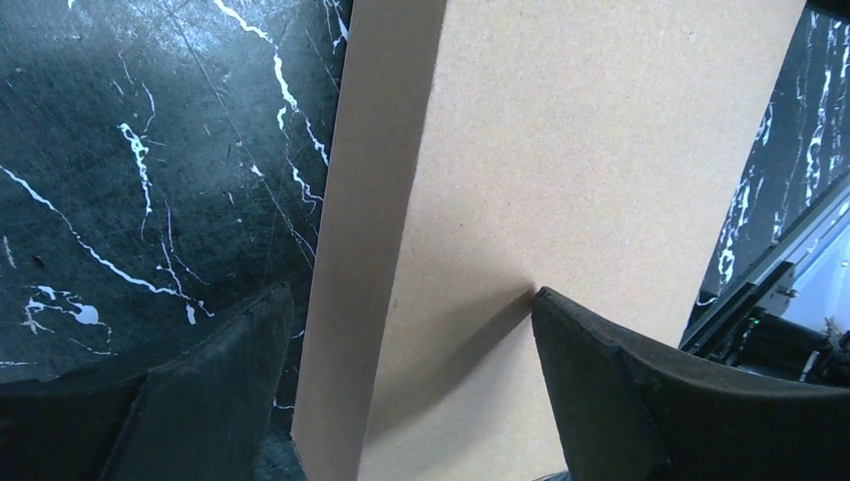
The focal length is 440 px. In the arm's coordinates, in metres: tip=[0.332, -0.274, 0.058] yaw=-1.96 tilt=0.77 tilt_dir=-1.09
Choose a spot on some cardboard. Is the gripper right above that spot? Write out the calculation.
Cardboard: at (547, 120)
Spot straight below the gripper: (410, 296)
Error right in the picture: about 0.036 m
Error up in the picture: about 0.058 m
Picture right, in the arm's axes = (cos(yaw), sin(yaw)) = (cos(-1.96), sin(-1.96)) = (-0.379, -0.925)
Picture up, in the arm's axes = (-sin(yaw), cos(yaw)) = (0.925, -0.379)
Move = error right * picture right + error up * picture up = 0.036 * (-0.379, -0.925) + 0.058 * (0.925, -0.379) = (0.040, -0.055) m
Target = tip + move = (0.332, -0.274) + (0.040, -0.055) = (0.372, -0.329) m
Distance to move = sqrt(0.040^2 + (-0.055)^2) = 0.068 m
Lined up (within 0.02 m)? 0.068 >= 0.02, so no
